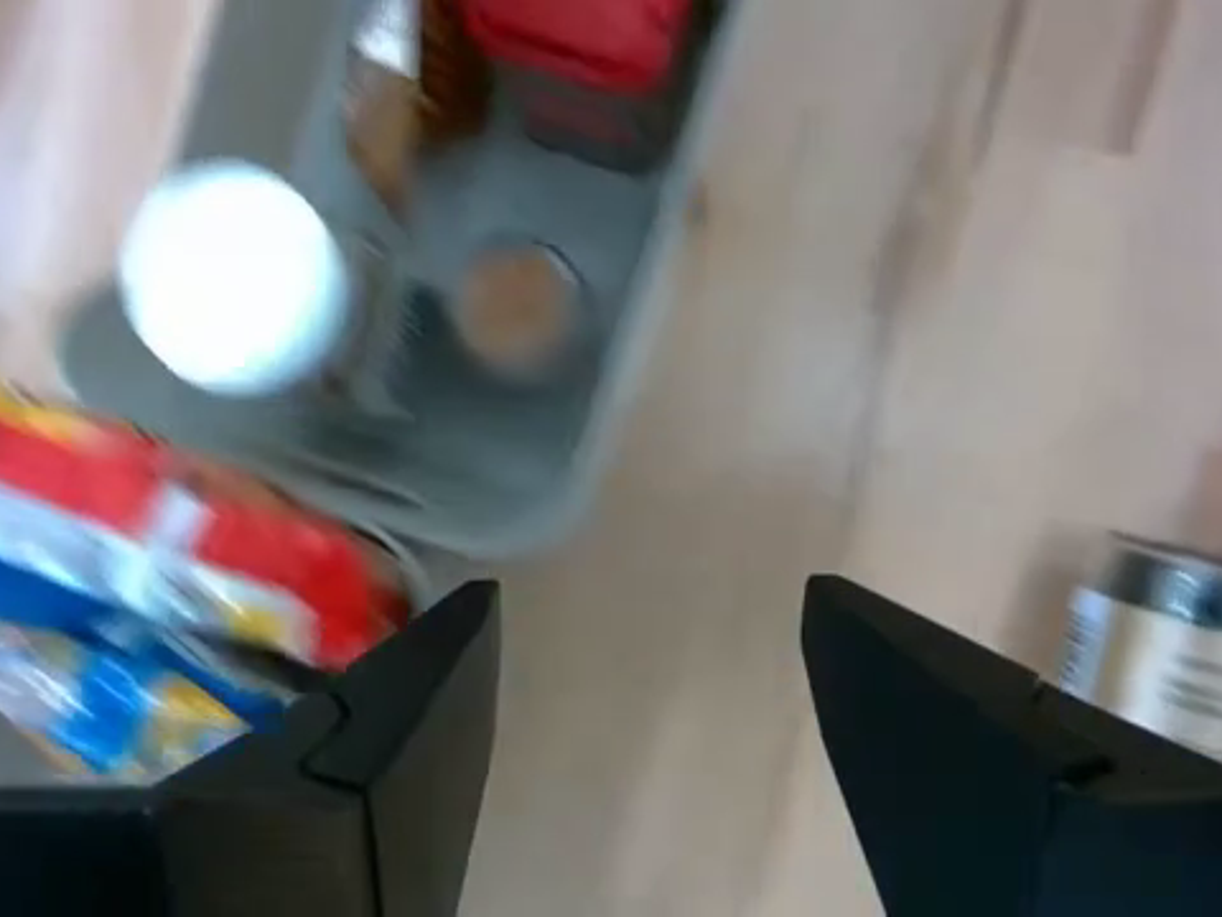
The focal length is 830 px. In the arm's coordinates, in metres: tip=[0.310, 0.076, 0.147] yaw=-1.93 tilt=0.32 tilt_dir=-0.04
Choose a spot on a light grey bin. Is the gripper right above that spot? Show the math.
Light grey bin: pixel (472, 475)
Spot straight below the gripper: (662, 504)
Error right in the image ≈ -0.061 m
Error up in the image ≈ 0.010 m
Image right, in the arm's axes = (cos(yaw), sin(yaw)) = (cos(-1.93), sin(-1.93)) = (-0.352, -0.936)
Image up, in the arm's axes = (-sin(yaw), cos(yaw)) = (0.936, -0.352)
Move = error right × image right + error up × image up = -0.061 × (-0.352, -0.936) + 0.010 × (0.936, -0.352) = (0.031, 0.054) m
Goal = tip + move = (0.310, 0.076) + (0.031, 0.054) = (0.341, 0.130) m
Distance to move = √(0.031² + 0.054²) = 0.062 m
Lined up (within 0.02 m)? 0.062 ≥ 0.02, so no
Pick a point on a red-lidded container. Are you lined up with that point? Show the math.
Red-lidded container: pixel (589, 54)
Spot straight below the gripper: (662, 504)
Error right in the image ≈ -0.016 m
Error up in the image ≈ 0.107 m
Image right, in the arm's axes = (cos(yaw), sin(yaw)) = (cos(-1.93), sin(-1.93)) = (-0.352, -0.936)
Image up, in the arm's axes = (-sin(yaw), cos(yaw)) = (0.936, -0.352)
Move = error right × image right + error up × image up = -0.016 × (-0.352, -0.936) + 0.107 × (0.936, -0.352) = (0.106, -0.023) m
Goal = tip + move = (0.310, 0.076) + (0.106, -0.023) = (0.416, 0.053) m
Distance to move = √(0.106² + (-0.023)²) = 0.108 m
Lined up (within 0.02 m)? 0.108 ≥ 0.02, so no
